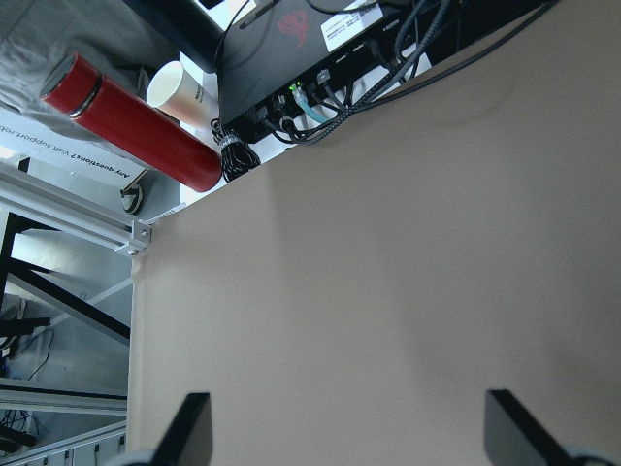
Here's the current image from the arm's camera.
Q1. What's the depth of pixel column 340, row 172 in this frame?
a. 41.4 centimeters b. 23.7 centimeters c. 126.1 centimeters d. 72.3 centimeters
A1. a

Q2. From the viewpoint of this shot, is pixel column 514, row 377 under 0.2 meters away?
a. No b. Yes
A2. a

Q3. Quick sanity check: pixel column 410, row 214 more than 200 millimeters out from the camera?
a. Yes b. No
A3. a

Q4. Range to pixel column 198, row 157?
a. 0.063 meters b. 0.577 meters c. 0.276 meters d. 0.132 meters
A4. b

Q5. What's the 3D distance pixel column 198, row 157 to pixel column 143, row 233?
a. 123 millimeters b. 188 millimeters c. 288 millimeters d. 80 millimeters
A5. a

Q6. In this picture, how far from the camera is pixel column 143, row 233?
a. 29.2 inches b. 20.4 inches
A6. b

